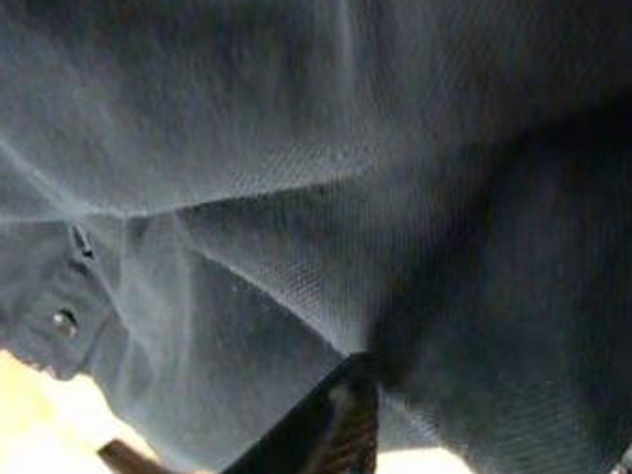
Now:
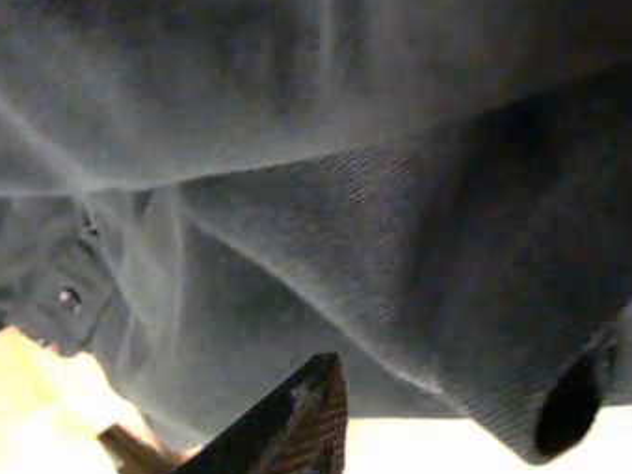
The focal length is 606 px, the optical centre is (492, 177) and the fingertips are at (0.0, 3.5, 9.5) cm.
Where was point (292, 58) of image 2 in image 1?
[306, 69]
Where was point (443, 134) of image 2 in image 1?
[468, 157]
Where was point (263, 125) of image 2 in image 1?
[275, 145]
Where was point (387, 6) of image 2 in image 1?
[418, 8]
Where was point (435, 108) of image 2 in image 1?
[476, 122]
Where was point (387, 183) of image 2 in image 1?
[406, 208]
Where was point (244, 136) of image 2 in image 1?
[254, 157]
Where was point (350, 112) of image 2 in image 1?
[376, 128]
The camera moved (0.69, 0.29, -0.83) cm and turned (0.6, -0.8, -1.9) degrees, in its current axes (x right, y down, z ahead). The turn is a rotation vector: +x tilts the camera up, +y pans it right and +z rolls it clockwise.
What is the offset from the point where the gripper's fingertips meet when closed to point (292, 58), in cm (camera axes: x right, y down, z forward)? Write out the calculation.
In image 1: (306, 69)
Lens distortion: small
With the camera's turn undone = (306, 69) rotated by (-0.6, 0.8, 1.9) degrees = (319, 70)
Disparity in x = 319 − 292 = 27 px
Pixels from centre = 319 − 492 = -173 px
Depth = (focal length × move right − pixels from centre × move ahead) / disparity = (606 × 0.69 − (-173) × (-0.83)) / 27 = (418.14 − 143.59) / 27 = 274.55 / 27 = 10.2 cm
Right of the camera = (x − centre x) × depth / focal length = (292 − 492) × 10.2 / 606 = -3.4 cm
Down from the camera = (y − centre y) × depth / focal length = (58 − 177) × 10.2 / 606 = -2.0 cm
From the fingertips = (right, down, depth) − fingertips = (-3.4, -2.0, 10.2) − (0.0, 3.5, 9.5) = (-3.4, -5.5, 0.7) cm
Between the fingers? no
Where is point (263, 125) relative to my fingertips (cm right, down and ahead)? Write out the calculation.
In image 1: (275, 145)
Lens distortion: small
With the camera's turn undone = (275, 145) rotated by (-0.6, 0.8, 1.9) degrees = (286, 145)
Disparity in x = 286 − 263 = 23 px
Pixels from centre = 286 − 492 = -206 px
Depth = (focal length × move right − pixels from centre × move ahead) / disparity = (606 × 0.69 − (-206) × (-0.83)) / 23 = (418.14 − 170.98) / 23 = 247.16 / 23 = 10.7 cm
Right of the camera = (x − centre x) × depth / focal length = (263 − 492) × 10.7 / 606 = -4.0 cm
Down from the camera = (y − centre y) × depth / focal length = (125 − 177) × 10.7 / 606 = -0.9 cm
From the fingertips = (right, down, depth) − fingertips = (-4.0, -0.9, 10.7) − (0.0, 3.5, 9.5) = (-4.0, -4.4, 1.2) cm
Between the fingers? no
